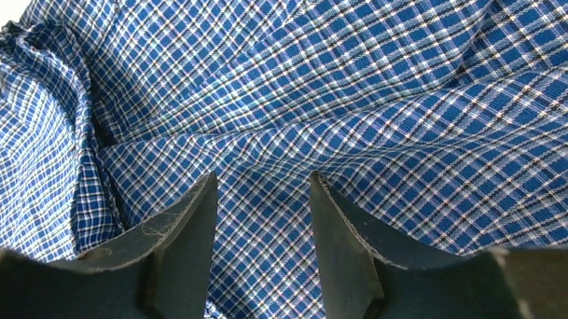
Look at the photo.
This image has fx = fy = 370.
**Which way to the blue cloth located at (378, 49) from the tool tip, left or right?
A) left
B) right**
B

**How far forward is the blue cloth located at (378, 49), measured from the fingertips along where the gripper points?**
0.019 metres.

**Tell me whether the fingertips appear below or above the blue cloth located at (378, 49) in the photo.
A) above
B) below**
B

